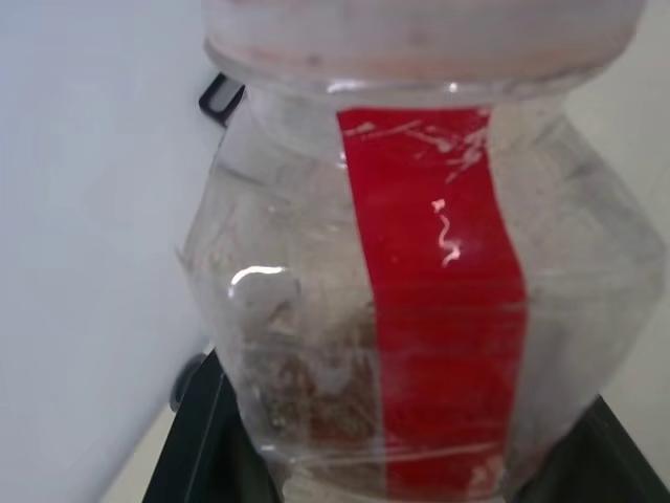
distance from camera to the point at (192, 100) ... 47.5 centimeters
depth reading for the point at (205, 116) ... 48.5 centimeters
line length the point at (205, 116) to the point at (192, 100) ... 2.3 centimeters
